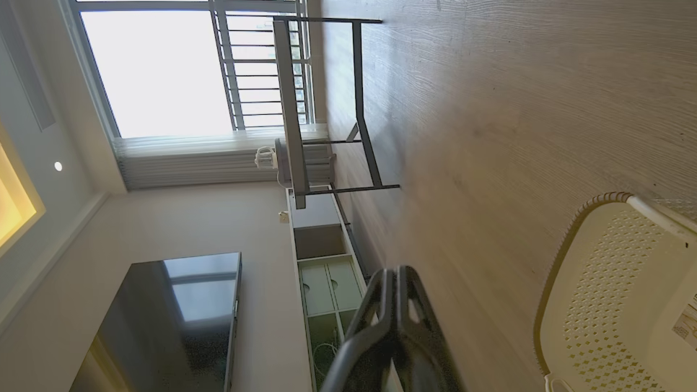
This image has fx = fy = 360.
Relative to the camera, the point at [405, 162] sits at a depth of 58.6 inches.
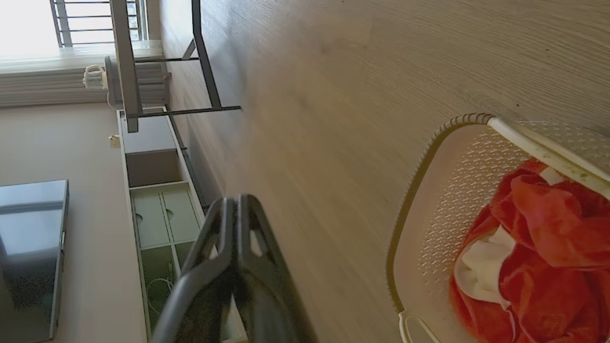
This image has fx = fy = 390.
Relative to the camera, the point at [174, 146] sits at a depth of 88.3 inches.
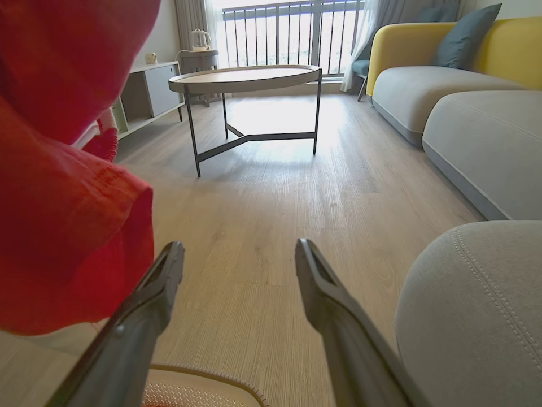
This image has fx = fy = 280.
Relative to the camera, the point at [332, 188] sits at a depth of 50.6 inches.
